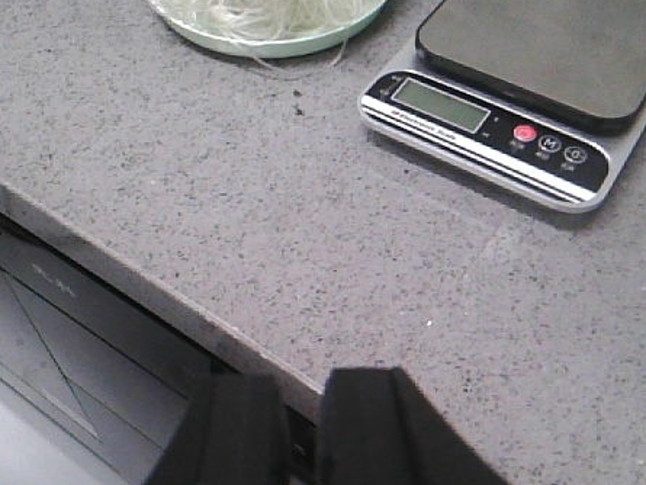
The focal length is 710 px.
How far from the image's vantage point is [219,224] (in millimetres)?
391

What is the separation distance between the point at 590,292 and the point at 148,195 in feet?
0.792

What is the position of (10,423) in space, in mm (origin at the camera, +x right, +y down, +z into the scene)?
(-533, 309, 1209)

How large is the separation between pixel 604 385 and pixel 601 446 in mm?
30

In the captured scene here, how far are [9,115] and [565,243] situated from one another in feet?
1.111

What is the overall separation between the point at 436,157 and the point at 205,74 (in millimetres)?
162

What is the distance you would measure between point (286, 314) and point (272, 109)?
0.494 ft

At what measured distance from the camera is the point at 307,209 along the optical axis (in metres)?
0.399

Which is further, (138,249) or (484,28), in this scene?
(484,28)

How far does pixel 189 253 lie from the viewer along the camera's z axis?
0.378m

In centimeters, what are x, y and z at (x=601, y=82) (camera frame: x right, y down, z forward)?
(15.7, -9.1, 41.4)

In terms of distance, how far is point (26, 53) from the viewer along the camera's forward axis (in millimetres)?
478

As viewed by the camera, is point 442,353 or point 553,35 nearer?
point 442,353

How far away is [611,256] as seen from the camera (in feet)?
1.261

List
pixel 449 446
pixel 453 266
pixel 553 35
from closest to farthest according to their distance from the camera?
pixel 449 446 < pixel 453 266 < pixel 553 35

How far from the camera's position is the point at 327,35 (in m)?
0.460

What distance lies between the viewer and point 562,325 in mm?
358

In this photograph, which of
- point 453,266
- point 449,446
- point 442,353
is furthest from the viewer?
point 453,266

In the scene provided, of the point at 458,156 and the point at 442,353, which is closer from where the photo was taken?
the point at 442,353

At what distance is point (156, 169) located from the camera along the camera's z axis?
41.5cm

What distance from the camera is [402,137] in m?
0.407

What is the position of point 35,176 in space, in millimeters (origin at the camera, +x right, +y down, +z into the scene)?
(-168, -39, 410)

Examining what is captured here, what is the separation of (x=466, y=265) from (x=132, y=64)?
25.9 cm
